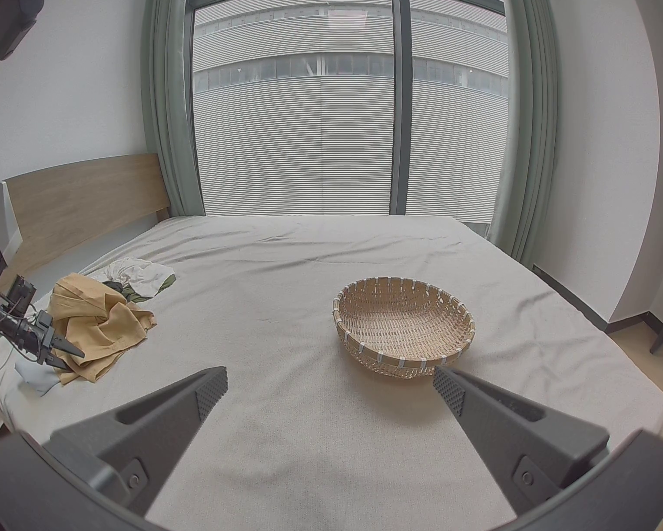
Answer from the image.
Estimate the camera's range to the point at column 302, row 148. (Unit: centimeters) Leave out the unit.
134.9

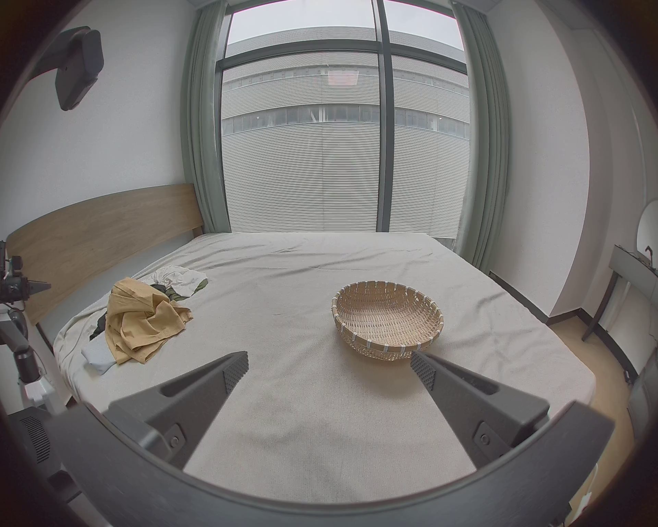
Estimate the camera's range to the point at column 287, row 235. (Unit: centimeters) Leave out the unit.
131.6

